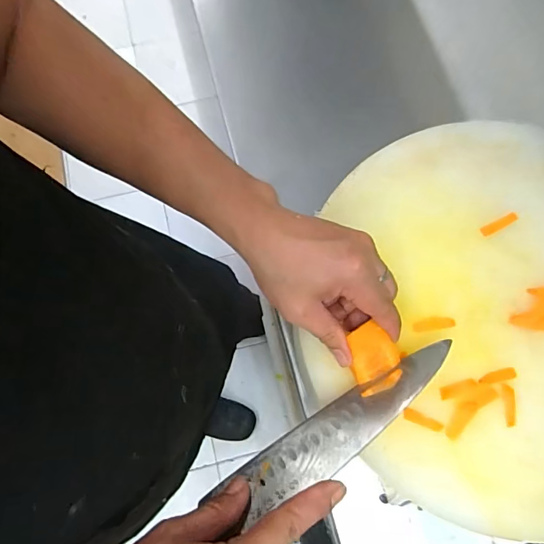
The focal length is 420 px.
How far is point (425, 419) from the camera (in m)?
0.34
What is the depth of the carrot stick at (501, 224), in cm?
38.4
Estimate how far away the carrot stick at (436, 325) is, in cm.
36.5
